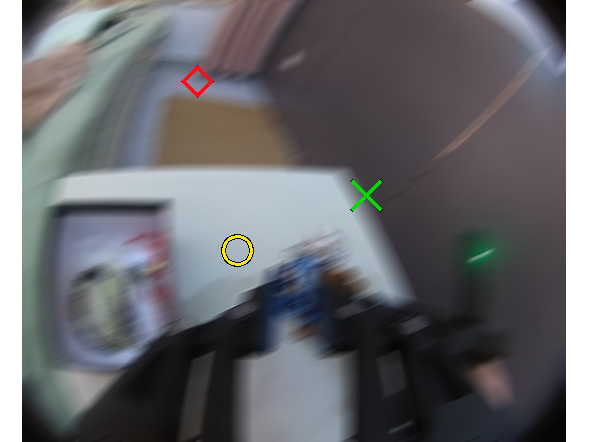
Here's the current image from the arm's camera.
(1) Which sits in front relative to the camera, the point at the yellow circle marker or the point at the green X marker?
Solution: the point at the yellow circle marker
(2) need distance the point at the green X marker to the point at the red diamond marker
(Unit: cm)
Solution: 131.8cm
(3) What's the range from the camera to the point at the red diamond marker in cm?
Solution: 110.3cm
